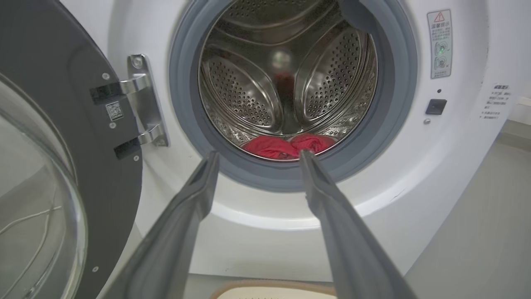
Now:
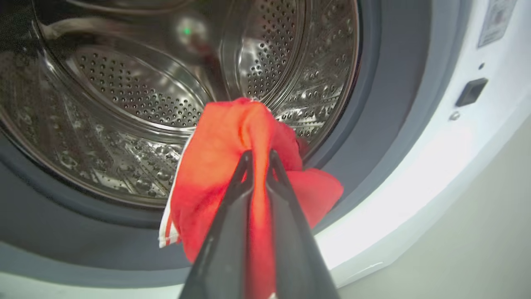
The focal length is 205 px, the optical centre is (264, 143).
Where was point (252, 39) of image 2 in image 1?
[320, 72]
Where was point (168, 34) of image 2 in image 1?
[267, 59]
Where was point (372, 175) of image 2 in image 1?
[367, 150]
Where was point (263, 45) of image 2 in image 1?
[327, 78]
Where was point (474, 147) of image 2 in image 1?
[446, 150]
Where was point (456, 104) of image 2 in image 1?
[426, 113]
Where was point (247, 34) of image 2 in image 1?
[317, 68]
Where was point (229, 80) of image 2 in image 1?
[296, 96]
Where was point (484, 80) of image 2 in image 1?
[444, 101]
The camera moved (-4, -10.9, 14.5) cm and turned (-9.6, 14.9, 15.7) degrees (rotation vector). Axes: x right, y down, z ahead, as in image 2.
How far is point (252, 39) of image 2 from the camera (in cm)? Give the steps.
Match in image 1: (320, 72)
Lens distortion: small
With the camera's turn undone = (320, 72) rotated by (9.6, -14.9, -15.7) degrees = (241, 27)
Parallax in y = 27 - 39 = -12 px
Pixels from centre = 27 - 143 = -116 px
Depth = (focal length × move down - pixels from centre × move ahead) / parallax = (205 × (-10.9) - (-116) × 14.5) / (-12) = (-2234.5 - (-1682)) / (-12) = -552.5 / (-12) = 46.0 cm
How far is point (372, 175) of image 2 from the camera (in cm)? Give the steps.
Match in image 1: (367, 150)
Lens distortion: small
With the camera's turn undone = (367, 150) rotated by (9.6, -14.9, -15.7) degrees = (302, 97)
Parallax in y = 97 - 175 = -78 px
Pixels from centre = 97 - 143 = -46 px
Depth = (focal length × move down - pixels from centre × move ahead) / parallax = (205 × (-10.9) - (-46) × 14.5) / (-78) = (-2234.5 - (-667)) / (-78) = -1567.5 / (-78) = 20.1 cm
